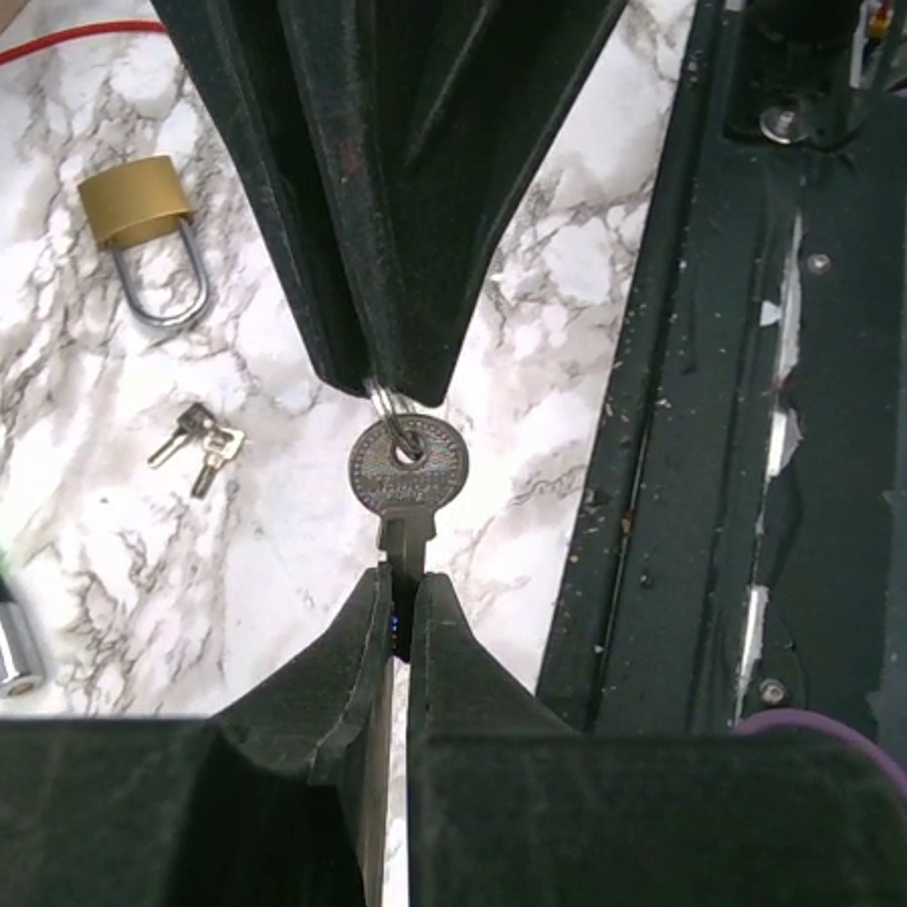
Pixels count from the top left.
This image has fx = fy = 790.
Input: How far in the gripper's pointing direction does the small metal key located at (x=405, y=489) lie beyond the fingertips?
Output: 1.3 cm
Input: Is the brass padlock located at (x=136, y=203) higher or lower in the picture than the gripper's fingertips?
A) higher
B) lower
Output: A
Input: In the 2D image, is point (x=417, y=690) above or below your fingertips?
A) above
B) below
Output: B
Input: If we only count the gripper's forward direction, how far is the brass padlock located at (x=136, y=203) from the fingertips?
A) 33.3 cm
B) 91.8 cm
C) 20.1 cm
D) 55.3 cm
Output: A
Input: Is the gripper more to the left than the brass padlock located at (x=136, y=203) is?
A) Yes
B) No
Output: B
